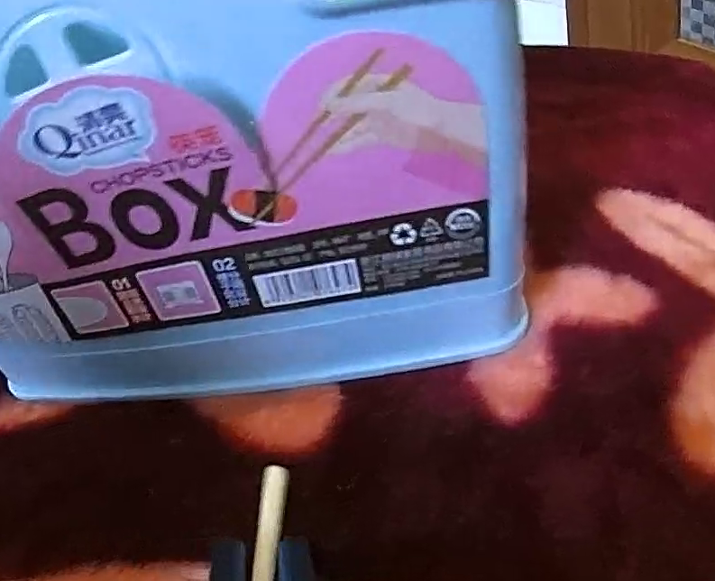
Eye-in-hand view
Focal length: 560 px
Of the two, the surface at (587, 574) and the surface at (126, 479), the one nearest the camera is the surface at (587, 574).
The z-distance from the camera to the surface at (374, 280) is 14.2 cm.
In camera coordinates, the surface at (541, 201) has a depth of 21.6 cm.
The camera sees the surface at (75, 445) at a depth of 15.0 cm.
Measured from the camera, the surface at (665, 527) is 10.7 cm away.
